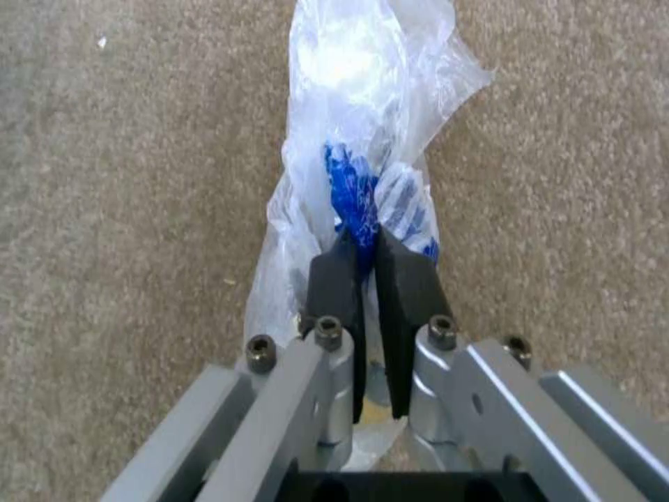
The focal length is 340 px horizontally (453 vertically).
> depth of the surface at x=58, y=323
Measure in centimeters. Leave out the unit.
16.7
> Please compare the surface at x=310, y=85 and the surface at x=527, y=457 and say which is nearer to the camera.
surface at x=527, y=457
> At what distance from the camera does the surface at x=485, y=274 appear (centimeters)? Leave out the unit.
15.9
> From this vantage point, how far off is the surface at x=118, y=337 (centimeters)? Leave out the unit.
16.3
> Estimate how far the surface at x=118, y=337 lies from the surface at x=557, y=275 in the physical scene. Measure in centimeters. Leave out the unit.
20.9
